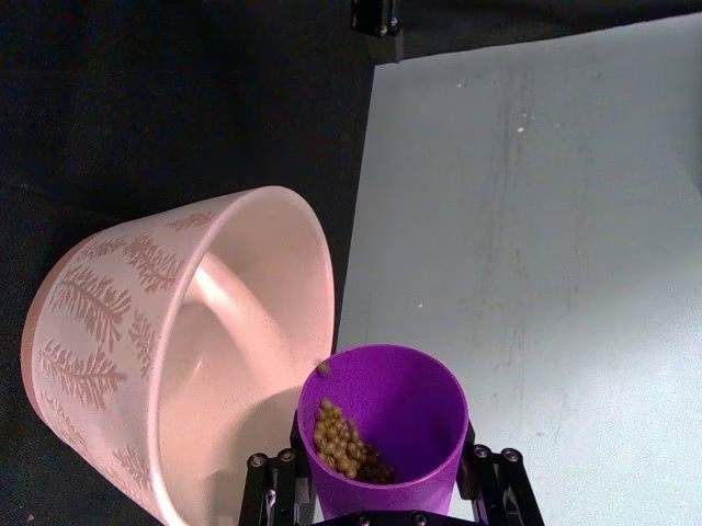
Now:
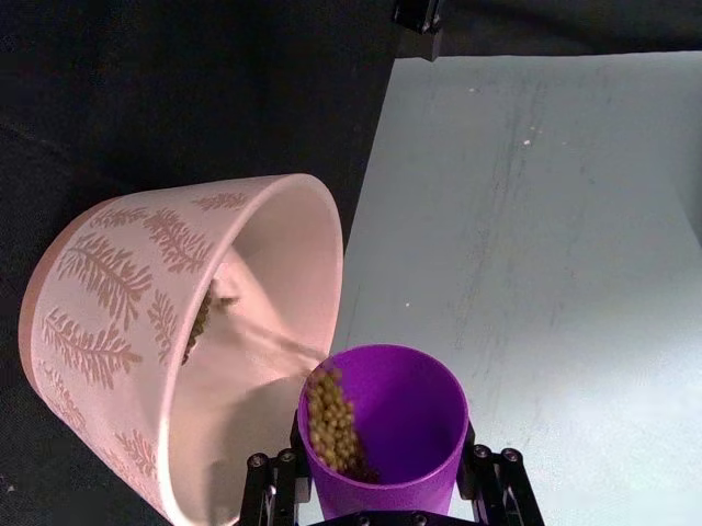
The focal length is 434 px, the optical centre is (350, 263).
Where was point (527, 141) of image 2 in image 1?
[520, 129]
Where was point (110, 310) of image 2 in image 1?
[96, 335]
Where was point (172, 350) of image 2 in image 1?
[152, 364]
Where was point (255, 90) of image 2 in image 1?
[231, 113]
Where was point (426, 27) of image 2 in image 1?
[384, 31]
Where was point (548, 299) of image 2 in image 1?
[562, 284]
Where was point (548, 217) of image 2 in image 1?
[552, 201]
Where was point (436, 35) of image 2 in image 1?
[397, 37]
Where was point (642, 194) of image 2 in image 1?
[644, 167]
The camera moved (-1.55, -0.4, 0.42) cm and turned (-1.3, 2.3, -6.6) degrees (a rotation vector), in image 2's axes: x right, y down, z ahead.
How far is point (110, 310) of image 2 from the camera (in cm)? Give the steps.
In image 1: (96, 335)
Lens distortion: small
Corrected for the turn = (96, 335) rotated by (1.3, -2.3, 6.6) degrees = (67, 295)
Shift in x = 67 − 110 = -43 px
Pixels from centre = 67 − 350 = -283 px
Depth = (focal length × move right − pixels from centre × move ahead) / shift = (434 × (-1.55) − (-283) × 0.42) / (-43) = (-672.7 − (-118.86)) / (-43) = -553.84 / (-43) = 12.9 cm
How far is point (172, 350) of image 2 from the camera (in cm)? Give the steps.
In image 1: (152, 364)
Lens distortion: small
Corrected for the turn = (152, 364) rotated by (1.3, -2.3, 6.6) degrees = (122, 331)
Shift in x = 122 − 172 = -50 px
Pixels from centre = 122 − 350 = -228 px
Depth = (focal length × move right − pixels from centre × move ahead) / shift = (434 × (-1.55) − (-228) × 0.42) / (-50) = (-672.7 − (-95.76)) / (-50) = -576.94 / (-50) = 11.5 cm
